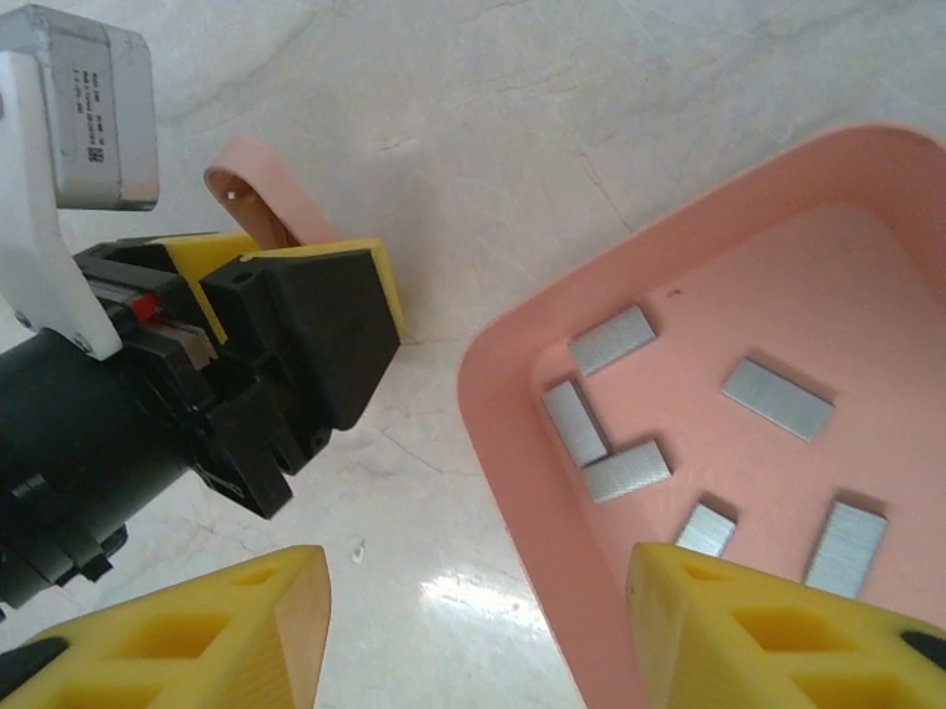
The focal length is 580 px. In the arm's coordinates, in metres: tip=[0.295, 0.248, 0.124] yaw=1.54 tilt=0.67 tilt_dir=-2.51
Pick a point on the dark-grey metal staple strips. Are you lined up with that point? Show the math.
Dark-grey metal staple strips: pixel (628, 470)
Where the gripper would land if it went straight down: (616, 479)
Error right in the picture ≈ 0.004 m
Error up in the picture ≈ 0.003 m
Picture right, in the arm's axes = (cos(yaw), sin(yaw)) = (cos(1.54), sin(1.54)) = (0.031, 1.000)
Picture up, in the arm's axes = (-sin(yaw), cos(yaw)) = (-1.000, 0.031)
Move = error right * picture right + error up * picture up = 0.004 * (0.031, 1.000) + 0.003 * (-1.000, 0.031) = (-0.003, 0.004) m
Target = tip + move = (0.295, 0.248) + (-0.003, 0.004) = (0.292, 0.252) m
Length of the move = sqrt((-0.003)^2 + 0.004^2) = 0.005 m
Lined up (within 0.02 m)? 0.005 < 0.02, so yes
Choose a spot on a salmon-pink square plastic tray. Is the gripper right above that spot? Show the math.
Salmon-pink square plastic tray: pixel (510, 429)
Where the gripper would land if it went straight down: (616, 479)
Error right in the picture ≈ -0.029 m
Error up in the picture ≈ 0.017 m
Picture right, in the arm's axes = (cos(yaw), sin(yaw)) = (cos(1.54), sin(1.54)) = (0.031, 1.000)
Picture up, in the arm's axes = (-sin(yaw), cos(yaw)) = (-1.000, 0.031)
Move = error right * picture right + error up * picture up = -0.029 * (0.031, 1.000) + 0.017 * (-1.000, 0.031) = (-0.018, -0.028) m
Target = tip + move = (0.295, 0.248) + (-0.018, -0.028) = (0.277, 0.220) m
Length of the move = sqrt((-0.018)^2 + (-0.028)^2) = 0.033 m
Lined up (within 0.02 m)? 0.033 >= 0.02, so no
